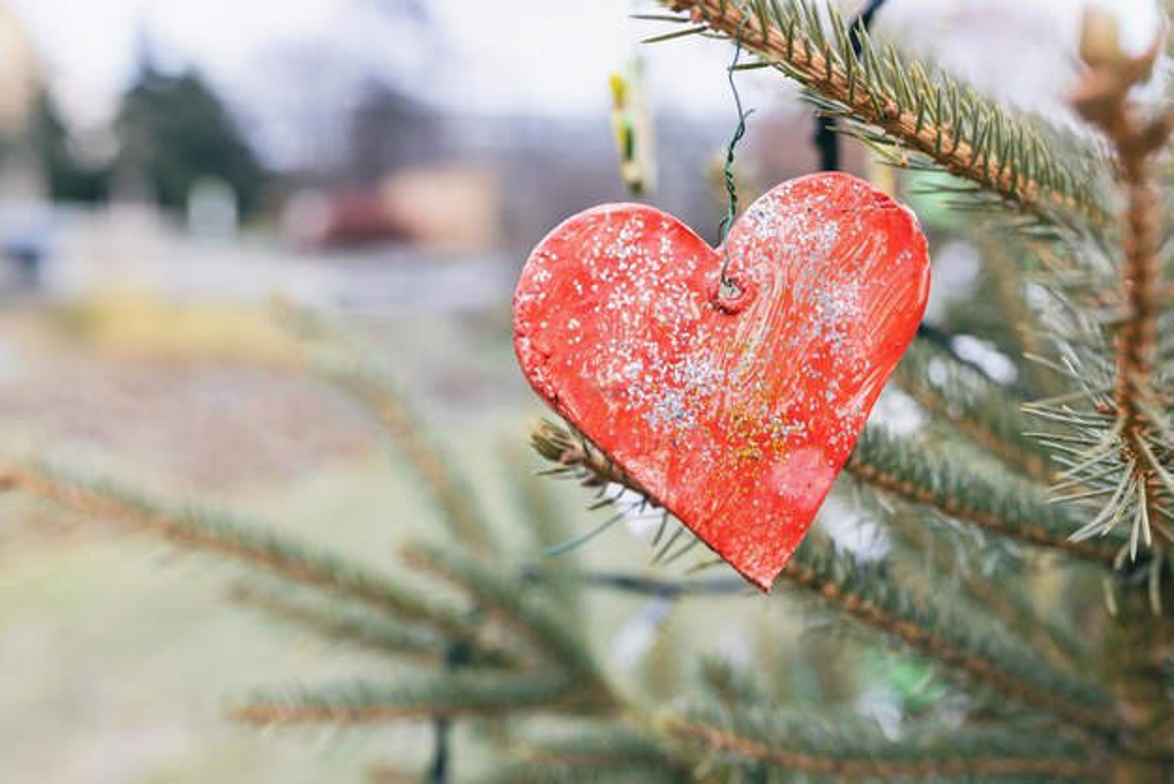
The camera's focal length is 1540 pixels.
(1) How far does the camera sit from the red heart ornament seen at x=728, y=357? [cm]
Solution: approximately 25.6 cm
(2) Taking depth into account, what's the distance between the red heart ornament seen at x=728, y=357 and the brown twig seen at x=946, y=648? [cm]
Solution: approximately 9.2 cm
(3) Of the spot at x=790, y=239 and the brown twig seen at x=946, y=648, which sits deeper in the scene?
Solution: the brown twig seen at x=946, y=648
(4) Find the depth of the spruce branch seen at x=891, y=477. [cm]
Solution: approximately 27.7 cm
(5) So how far is the spot at x=591, y=406 from the spruce branch seen at x=891, y=477? [cm]
Solution: approximately 6.0 cm
(6) How far away does the spot at x=758, y=0 sit from the point where this was shot? [cm]
Solution: approximately 23.1 cm
